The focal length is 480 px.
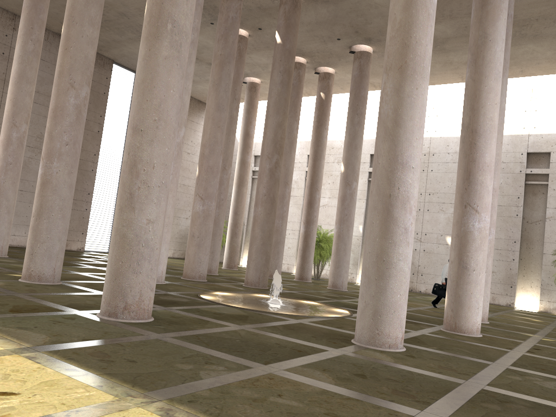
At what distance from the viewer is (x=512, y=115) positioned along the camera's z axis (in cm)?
2348

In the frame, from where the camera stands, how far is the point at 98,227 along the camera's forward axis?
86.7 feet

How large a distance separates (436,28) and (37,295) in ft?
54.5

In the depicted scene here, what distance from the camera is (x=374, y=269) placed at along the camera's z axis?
25.6 feet

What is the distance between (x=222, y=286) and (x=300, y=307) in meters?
3.82

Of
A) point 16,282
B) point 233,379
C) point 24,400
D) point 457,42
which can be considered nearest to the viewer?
point 24,400

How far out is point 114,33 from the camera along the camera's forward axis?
74.4 ft

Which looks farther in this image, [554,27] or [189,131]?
[189,131]

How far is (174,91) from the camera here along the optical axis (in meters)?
7.81

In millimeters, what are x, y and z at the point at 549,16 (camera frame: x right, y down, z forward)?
(9417, -6664, 16718)

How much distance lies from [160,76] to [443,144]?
67.1ft

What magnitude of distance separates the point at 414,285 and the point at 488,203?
14875mm

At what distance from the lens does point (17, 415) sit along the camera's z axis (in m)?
3.38

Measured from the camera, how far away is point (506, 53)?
14.4 metres

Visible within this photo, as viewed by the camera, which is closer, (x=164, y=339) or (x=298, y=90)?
(x=164, y=339)

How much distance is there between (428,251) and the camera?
24852 mm

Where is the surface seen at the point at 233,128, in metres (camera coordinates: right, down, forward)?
(-1.90, -3.38, 20.45)

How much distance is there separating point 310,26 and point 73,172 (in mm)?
12387

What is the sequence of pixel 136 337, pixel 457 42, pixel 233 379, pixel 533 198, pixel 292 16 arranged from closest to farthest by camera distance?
pixel 233 379, pixel 136 337, pixel 292 16, pixel 457 42, pixel 533 198

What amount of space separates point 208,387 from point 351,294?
47.0ft

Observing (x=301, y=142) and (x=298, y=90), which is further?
(x=301, y=142)

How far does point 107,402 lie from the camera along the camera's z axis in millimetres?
3847

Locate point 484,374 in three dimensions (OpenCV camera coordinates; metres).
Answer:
(2.86, 2.30, 6.67)
